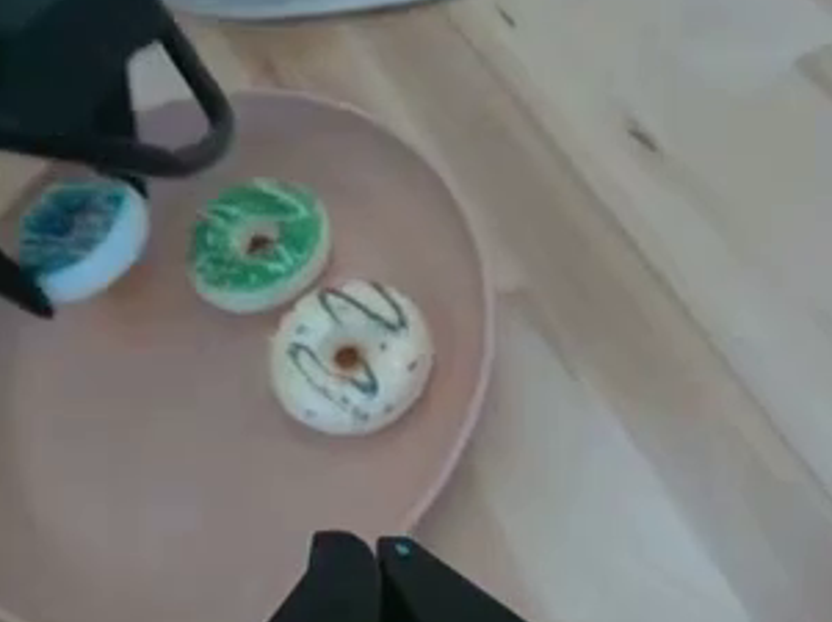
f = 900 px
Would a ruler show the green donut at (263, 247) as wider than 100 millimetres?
No
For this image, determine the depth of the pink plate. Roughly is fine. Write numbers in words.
Two hundred eighty-three millimetres
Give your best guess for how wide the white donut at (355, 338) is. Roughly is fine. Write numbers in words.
Forty-seven millimetres
